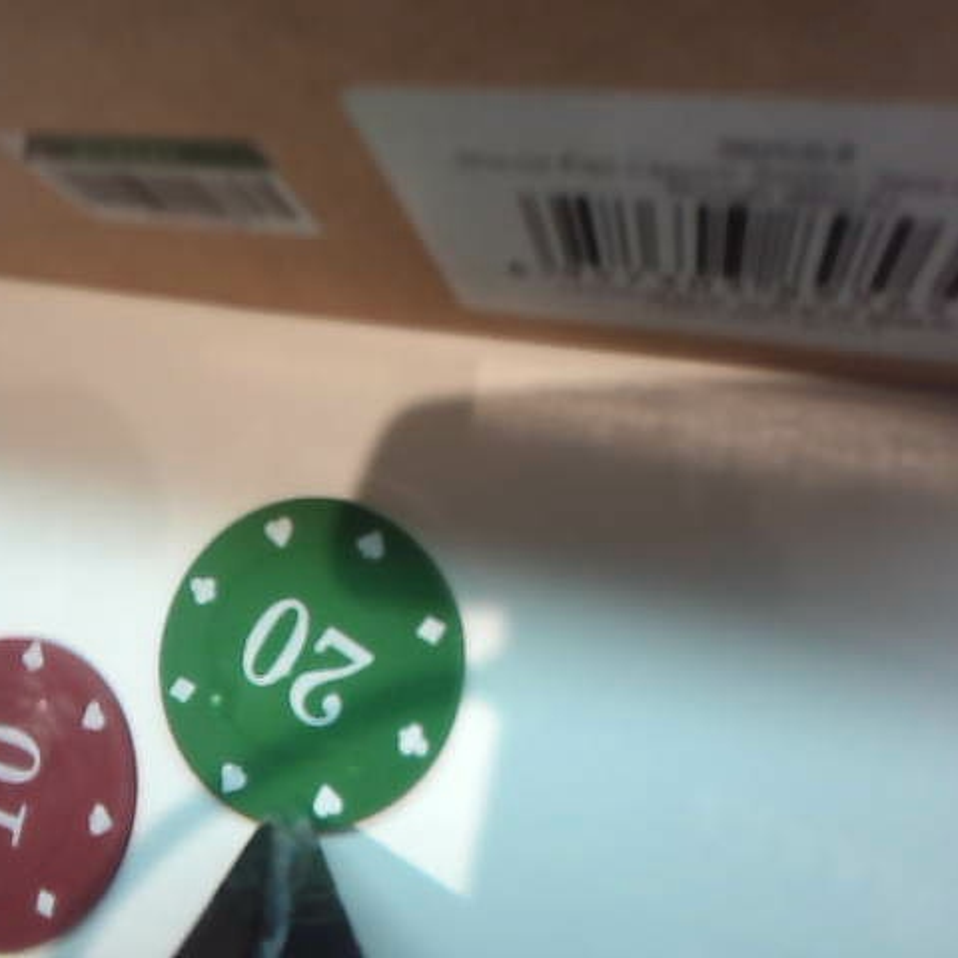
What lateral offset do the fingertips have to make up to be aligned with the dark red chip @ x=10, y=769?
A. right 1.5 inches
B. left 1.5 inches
B.
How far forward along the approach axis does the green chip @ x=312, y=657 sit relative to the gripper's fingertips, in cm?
1.9 centimetres
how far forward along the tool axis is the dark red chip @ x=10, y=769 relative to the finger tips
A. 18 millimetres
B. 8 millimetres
A.
